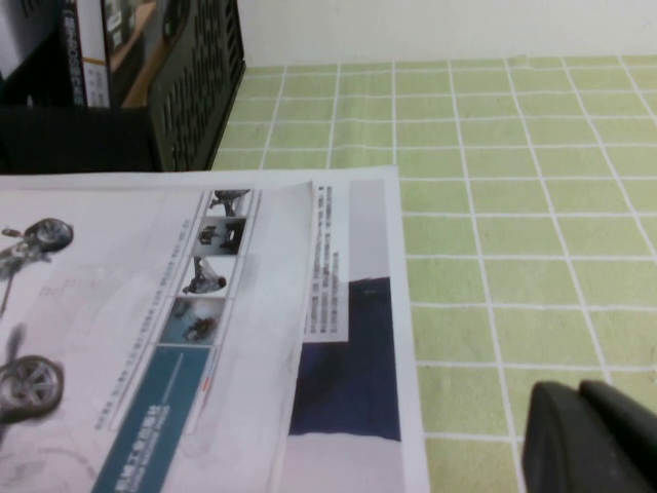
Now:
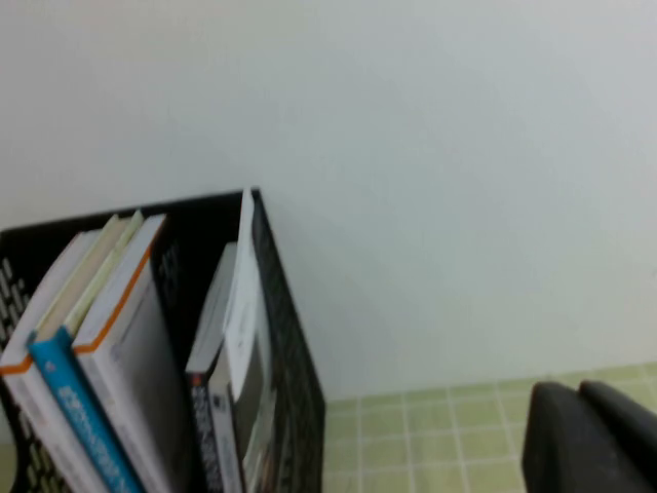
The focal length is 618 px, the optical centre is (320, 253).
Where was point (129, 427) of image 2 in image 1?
out of view
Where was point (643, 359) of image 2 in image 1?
[624, 46]
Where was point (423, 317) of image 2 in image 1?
out of view
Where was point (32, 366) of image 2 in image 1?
out of view
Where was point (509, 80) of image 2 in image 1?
out of view
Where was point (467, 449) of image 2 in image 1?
[404, 111]
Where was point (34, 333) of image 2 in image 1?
out of view
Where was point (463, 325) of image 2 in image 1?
out of view
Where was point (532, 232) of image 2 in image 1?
out of view
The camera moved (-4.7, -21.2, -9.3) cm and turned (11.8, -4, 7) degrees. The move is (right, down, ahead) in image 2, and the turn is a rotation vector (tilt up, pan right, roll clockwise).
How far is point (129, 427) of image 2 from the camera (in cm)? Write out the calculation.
In image 1: out of view, so can't triangulate
Depth ≈ 42.4 cm
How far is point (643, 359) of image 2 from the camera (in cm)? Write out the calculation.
In image 1: (624, 46)
Lens distortion: small
With the camera's turn undone = (624, 46) rotated by (-11.8, 4, -7) degrees = (642, 138)
Disparity in y = 138 - 359 = -221 px
Pixels from centre = 138 - 253 = -115 px
Depth = (focal length × move down - pixels from centre × move ahead) / disparity = (618 × (-21.2) - (-115) × (-9.3)) / (-221) = (-13101.6 - 1069.5) / (-221) = -14171.1 / (-221) = 64.1 cm
